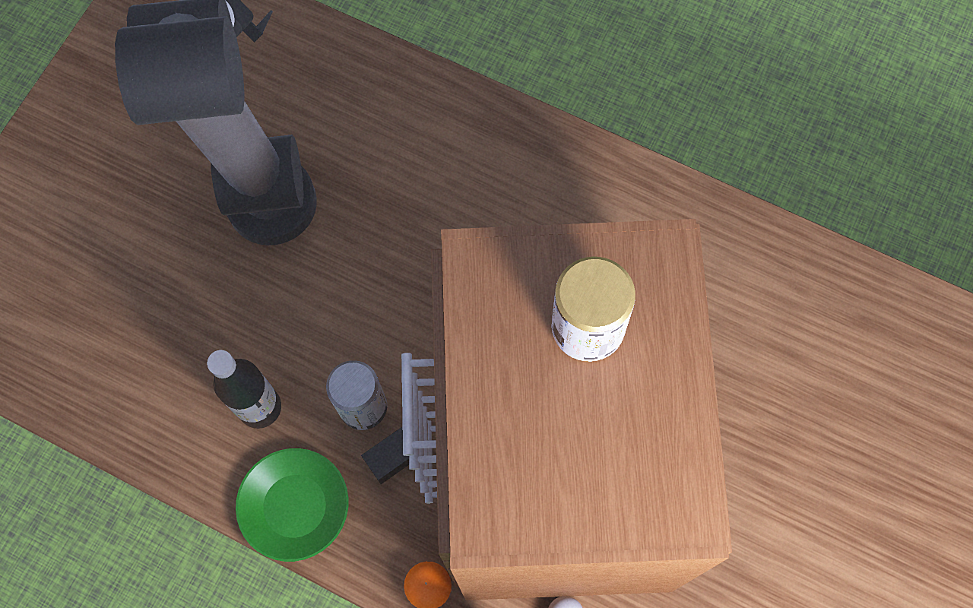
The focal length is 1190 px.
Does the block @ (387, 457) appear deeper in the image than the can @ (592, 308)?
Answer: yes
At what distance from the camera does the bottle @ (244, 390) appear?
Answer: 1.46 metres
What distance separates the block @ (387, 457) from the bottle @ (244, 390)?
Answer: 0.22 metres
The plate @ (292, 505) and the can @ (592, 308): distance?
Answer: 0.65 metres
